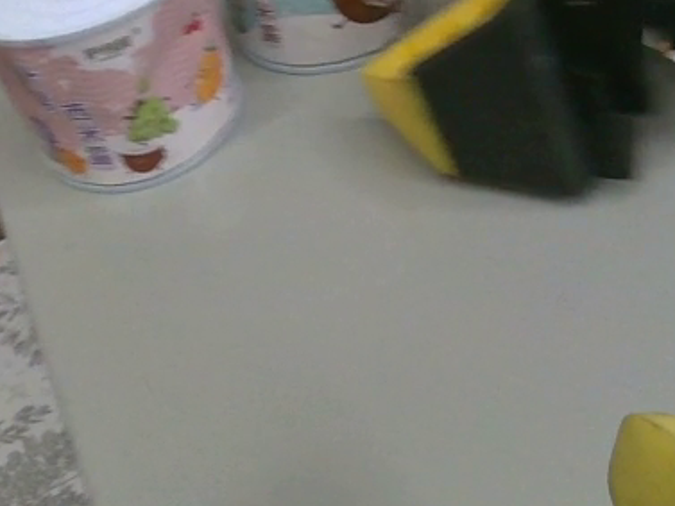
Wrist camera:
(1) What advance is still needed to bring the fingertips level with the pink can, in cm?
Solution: 11.6 cm forward.
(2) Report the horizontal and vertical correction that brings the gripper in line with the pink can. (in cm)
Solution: Jog 4.2 cm left and 2.9 cm up.
